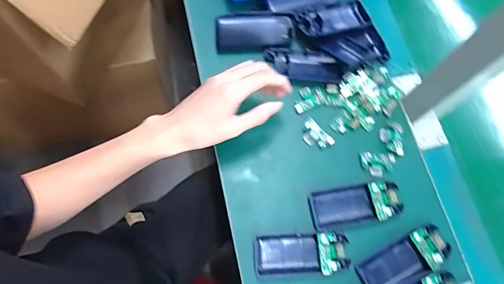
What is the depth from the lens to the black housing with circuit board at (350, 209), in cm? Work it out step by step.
Edges: (310, 214), (399, 197)
Actual span across the view ≈ 10.3 cm
Span in pixels = sqrt((399 - 310)^2 + (214 - 197)^2) = 91 px
Focal length ≈ 380 px
Depth = focal length * actual span / span in pixels = 380 * 10.3 / 91 = 43.0 cm
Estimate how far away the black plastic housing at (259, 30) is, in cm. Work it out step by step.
Edges: (215, 35), (293, 29)
Actual span across the view ≈ 10.5 cm
Span in pixels = sqrt((293 - 215)^2 + (35 - 29)^2) = 78 px
Depth = focal length * actual span / span in pixels = 380 * 10.5 / 78 = 51.2 cm
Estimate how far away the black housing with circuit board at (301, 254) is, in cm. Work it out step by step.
Edges: (255, 257), (345, 253)
Actual span across the view ≈ 9.9 cm
Span in pixels = sqrt((345 - 255)^2 + (257 - 253)^2) = 90 px
Depth = focal length * actual span / span in pixels = 380 * 9.9 / 90 = 41.8 cm
